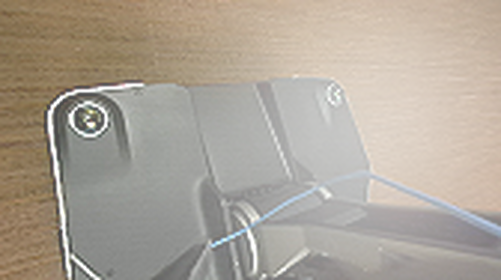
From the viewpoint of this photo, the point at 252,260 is 404 millimeters away.
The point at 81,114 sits 418 millimeters from the camera.
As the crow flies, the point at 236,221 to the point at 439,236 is 262 millimeters.
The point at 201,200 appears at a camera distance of 463 millimeters.
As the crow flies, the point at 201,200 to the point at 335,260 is 241 millimeters.
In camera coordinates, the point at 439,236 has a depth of 287 millimeters.
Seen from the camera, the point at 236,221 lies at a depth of 424 millimeters.
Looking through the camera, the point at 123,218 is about 420 millimeters away.
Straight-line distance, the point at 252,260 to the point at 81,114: 342 millimeters.
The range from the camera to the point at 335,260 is 304 millimeters.
